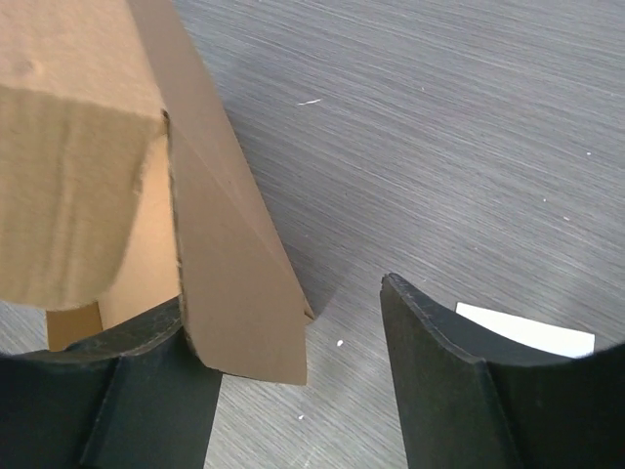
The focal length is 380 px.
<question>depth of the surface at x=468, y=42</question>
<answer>0.381 m</answer>
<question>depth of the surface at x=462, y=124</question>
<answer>0.349 m</answer>
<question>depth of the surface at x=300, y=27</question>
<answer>0.433 m</answer>
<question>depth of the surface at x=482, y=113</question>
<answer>0.349 m</answer>
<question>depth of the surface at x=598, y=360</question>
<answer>0.041 m</answer>
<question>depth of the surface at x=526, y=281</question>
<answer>0.290 m</answer>
